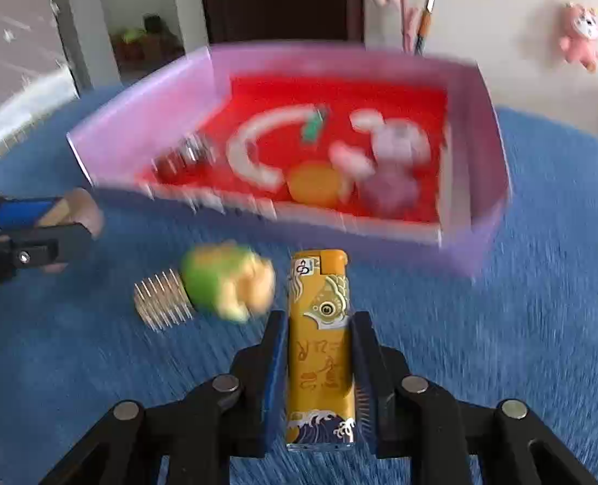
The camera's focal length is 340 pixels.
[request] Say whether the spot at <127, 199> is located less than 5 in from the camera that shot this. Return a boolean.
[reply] false
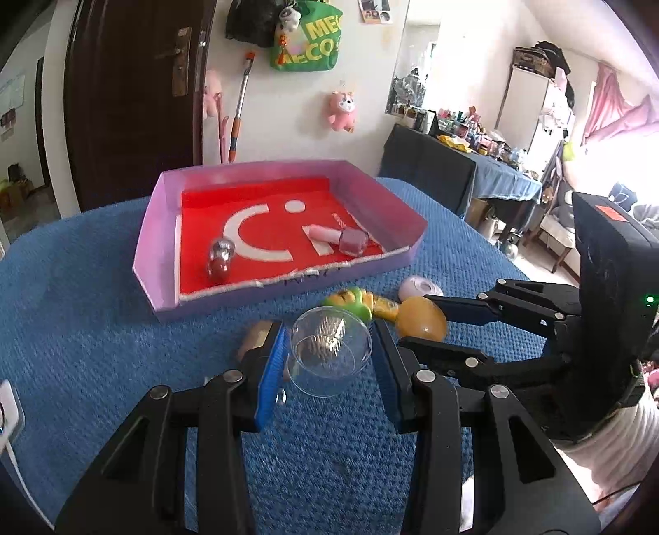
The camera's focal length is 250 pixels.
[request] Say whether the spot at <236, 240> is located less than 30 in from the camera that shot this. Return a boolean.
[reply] true
